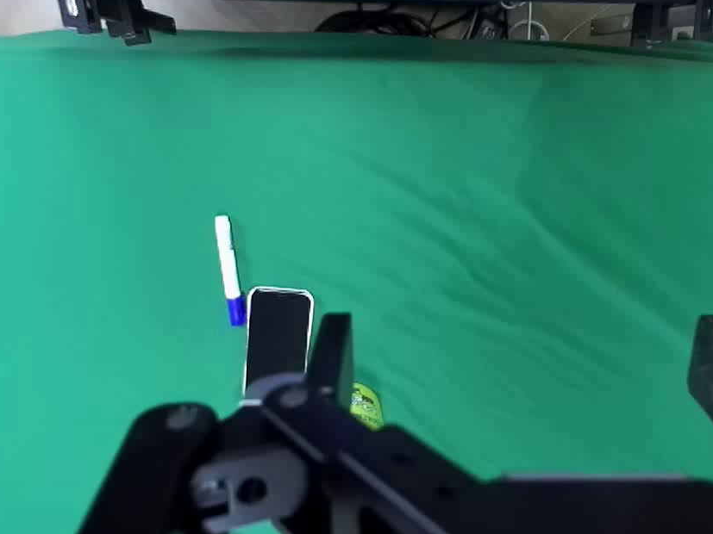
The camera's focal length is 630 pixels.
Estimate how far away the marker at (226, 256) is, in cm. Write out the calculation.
True span ≈ 13.3 cm
Edges: (219, 215), (240, 325)
Span in the image = √((240 − 219)² + (325 − 215)²) = 112 px
Distance = focal length × true span ÷ span in the image = 630 × 13.3 ÷ 112 = 74.8 cm
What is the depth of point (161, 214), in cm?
69.3
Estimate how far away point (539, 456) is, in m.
0.862
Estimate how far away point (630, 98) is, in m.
0.713
